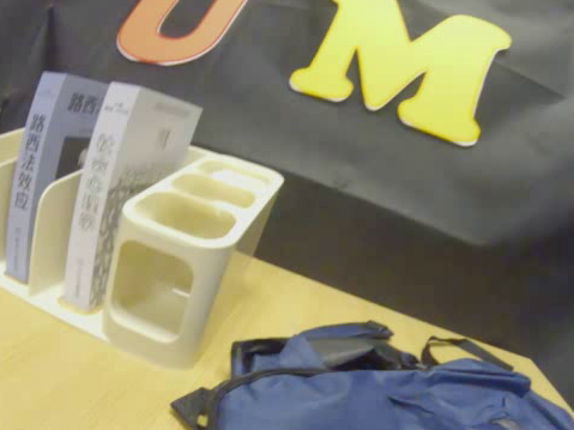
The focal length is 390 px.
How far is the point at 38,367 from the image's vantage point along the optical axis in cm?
26.5

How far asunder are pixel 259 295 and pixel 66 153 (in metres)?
0.353

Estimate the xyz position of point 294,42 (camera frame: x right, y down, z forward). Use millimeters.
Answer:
(13, -405, 737)

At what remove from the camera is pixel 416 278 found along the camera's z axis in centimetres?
68.1

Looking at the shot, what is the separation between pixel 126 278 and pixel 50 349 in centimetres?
10.7

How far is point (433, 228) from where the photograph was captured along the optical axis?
662 mm

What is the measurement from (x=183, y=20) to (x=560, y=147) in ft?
2.641

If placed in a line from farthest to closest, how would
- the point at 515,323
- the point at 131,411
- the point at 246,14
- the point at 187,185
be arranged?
the point at 246,14, the point at 515,323, the point at 187,185, the point at 131,411

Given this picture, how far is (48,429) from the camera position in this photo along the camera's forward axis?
204 millimetres

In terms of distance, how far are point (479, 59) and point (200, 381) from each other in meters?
0.759

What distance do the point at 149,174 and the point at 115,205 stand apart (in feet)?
0.247

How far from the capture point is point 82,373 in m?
0.282

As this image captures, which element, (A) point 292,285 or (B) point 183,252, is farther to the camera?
(A) point 292,285

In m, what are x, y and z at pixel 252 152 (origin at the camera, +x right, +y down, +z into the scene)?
(-0.064, -0.137, 0.745)

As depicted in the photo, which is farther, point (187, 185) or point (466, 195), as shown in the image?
point (466, 195)

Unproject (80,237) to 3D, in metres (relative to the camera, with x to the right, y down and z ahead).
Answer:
(-0.204, 0.016, 0.356)

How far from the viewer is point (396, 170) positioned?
68.1 cm

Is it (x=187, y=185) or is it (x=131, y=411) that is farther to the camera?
(x=187, y=185)

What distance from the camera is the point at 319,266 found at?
727 millimetres

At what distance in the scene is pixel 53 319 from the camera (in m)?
0.340

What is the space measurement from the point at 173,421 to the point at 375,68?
0.713 meters

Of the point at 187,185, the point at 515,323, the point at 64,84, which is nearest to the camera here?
the point at 64,84

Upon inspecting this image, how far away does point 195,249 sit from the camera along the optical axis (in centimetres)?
30.2
